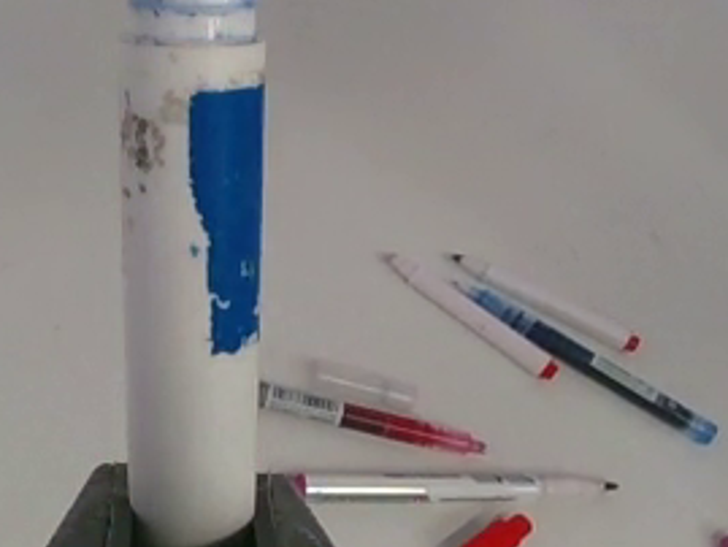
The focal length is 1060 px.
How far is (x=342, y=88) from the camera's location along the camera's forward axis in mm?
517

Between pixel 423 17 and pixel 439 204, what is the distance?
12.7 cm

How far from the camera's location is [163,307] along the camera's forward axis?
0.345ft

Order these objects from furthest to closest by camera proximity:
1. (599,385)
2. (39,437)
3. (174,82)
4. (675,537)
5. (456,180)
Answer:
(456,180), (599,385), (675,537), (39,437), (174,82)

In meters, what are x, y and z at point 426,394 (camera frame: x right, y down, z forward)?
(0.024, 0.048, 0.425)

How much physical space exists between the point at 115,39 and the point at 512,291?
0.216m

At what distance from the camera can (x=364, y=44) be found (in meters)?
0.541

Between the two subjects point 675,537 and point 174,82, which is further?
point 675,537

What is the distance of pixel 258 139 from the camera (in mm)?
106

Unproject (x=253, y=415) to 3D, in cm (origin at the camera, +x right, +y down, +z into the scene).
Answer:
(-1.2, 1.6, 11.5)

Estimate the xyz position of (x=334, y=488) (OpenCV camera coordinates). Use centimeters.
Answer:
(-1.1, 7.9, 38.3)

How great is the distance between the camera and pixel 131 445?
0.114m

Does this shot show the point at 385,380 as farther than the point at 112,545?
Yes

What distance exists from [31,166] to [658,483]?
287mm

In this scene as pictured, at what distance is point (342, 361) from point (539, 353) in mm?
85

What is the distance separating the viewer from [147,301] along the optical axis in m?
0.106

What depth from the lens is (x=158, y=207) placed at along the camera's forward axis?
0.336 feet

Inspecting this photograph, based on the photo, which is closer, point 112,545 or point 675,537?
point 112,545

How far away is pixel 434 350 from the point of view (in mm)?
440

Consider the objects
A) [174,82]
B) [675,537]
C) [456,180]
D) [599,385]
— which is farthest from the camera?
[456,180]

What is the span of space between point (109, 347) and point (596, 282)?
222 mm

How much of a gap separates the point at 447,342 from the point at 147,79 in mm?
352

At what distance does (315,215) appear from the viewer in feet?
1.524
